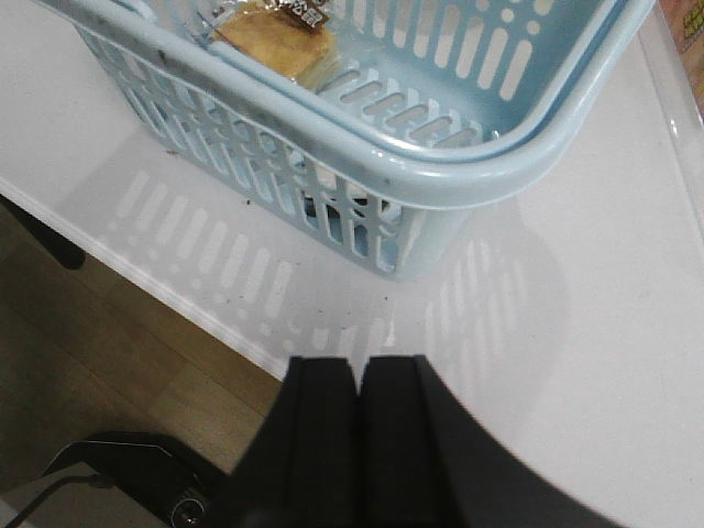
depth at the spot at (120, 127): 43.4 cm
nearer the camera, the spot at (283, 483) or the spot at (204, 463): the spot at (283, 483)
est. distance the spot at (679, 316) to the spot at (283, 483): 37.7 cm
